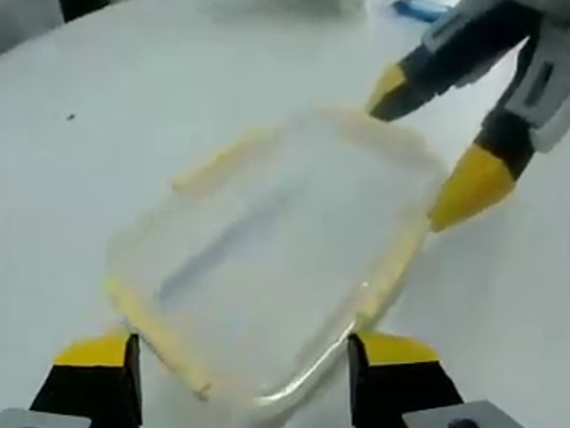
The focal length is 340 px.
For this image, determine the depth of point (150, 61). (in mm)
446 mm
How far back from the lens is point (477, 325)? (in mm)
188 mm
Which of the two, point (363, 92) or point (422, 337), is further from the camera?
point (363, 92)
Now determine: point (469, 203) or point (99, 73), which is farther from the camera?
point (99, 73)
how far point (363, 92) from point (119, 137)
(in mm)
278 mm
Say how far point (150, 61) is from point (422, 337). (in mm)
489 mm
